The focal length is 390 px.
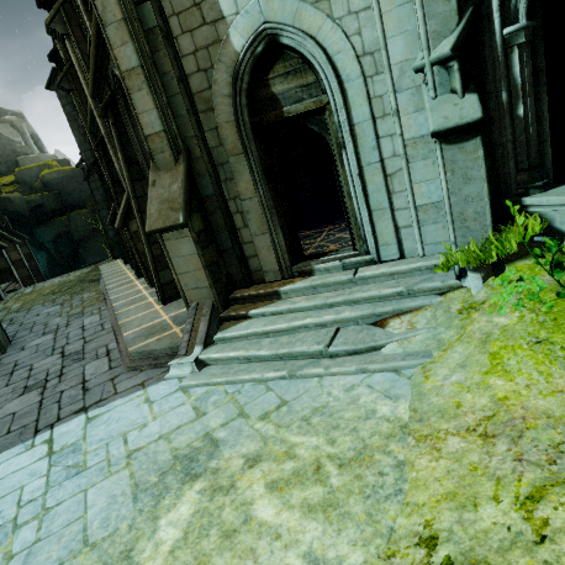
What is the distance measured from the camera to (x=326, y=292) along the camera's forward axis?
22.2ft

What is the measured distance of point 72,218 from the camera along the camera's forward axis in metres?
42.1

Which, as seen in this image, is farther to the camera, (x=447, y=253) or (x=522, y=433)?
(x=447, y=253)

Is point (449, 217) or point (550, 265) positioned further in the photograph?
point (449, 217)

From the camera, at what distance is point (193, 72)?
262 inches

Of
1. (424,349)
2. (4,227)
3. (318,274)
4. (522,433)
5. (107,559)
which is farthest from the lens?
(4,227)

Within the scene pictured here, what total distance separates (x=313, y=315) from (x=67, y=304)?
12438mm

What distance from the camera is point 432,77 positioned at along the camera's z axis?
5.21m

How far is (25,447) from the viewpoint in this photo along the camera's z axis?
232 inches

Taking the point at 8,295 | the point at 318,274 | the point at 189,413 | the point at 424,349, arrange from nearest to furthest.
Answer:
the point at 424,349
the point at 189,413
the point at 318,274
the point at 8,295

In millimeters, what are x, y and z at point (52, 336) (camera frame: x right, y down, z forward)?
(-6342, 1507, 11466)

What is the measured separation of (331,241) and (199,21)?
186 inches

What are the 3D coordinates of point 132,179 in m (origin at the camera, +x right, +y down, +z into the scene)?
(-3.35, -2.33, 9.26)

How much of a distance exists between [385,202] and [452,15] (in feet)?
8.53

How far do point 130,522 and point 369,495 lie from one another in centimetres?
231

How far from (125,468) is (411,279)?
4.68m

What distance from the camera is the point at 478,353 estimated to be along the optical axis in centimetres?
429

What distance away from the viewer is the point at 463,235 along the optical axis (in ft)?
18.2

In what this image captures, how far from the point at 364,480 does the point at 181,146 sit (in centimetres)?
593

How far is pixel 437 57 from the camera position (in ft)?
16.5

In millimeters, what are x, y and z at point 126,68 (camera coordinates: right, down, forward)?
(-2484, -3449, 6620)

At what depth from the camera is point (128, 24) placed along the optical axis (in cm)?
641

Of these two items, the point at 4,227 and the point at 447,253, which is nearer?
the point at 447,253
